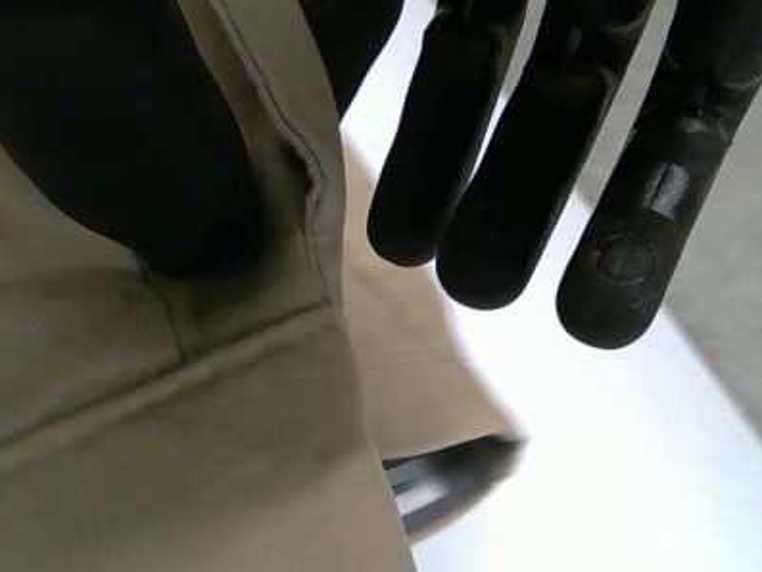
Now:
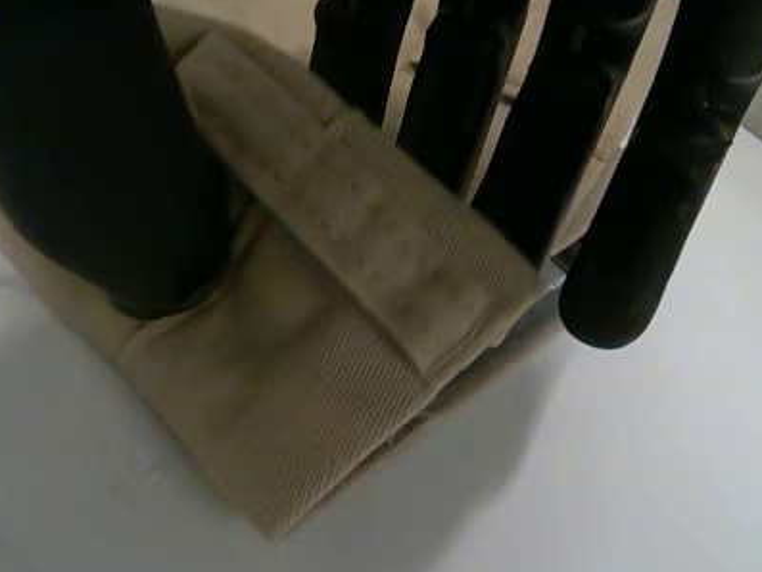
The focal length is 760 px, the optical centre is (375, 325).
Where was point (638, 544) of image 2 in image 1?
out of view
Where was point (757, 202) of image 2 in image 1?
[659, 420]
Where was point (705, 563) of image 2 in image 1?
out of view
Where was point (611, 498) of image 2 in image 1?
out of view
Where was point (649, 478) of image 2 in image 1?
out of view
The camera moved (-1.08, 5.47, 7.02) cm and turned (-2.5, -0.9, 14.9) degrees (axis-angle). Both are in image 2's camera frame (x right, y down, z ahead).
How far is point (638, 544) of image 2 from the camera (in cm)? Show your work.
Match in image 1: out of view, so can't triangulate
Depth by eye: about 15.7 cm
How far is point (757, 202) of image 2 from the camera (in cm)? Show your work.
Match in image 1: (659, 420)
Lens distortion: small
Without the rotation = (659, 420) rotated by (2.5, 0.9, -14.9) degrees = (683, 309)
Shift in y = 309 - 202 = 107 px
Pixels from centre = 309 - 325 = -16 px
Depth = (focal length * move down - pixels from centre * move ahead) / shift = (760 * 5.47 - (-16) * 7.02) / 107 = (4157.2 - (-112.32)) / 107 = 4269.52 / 107 = 39.9 cm
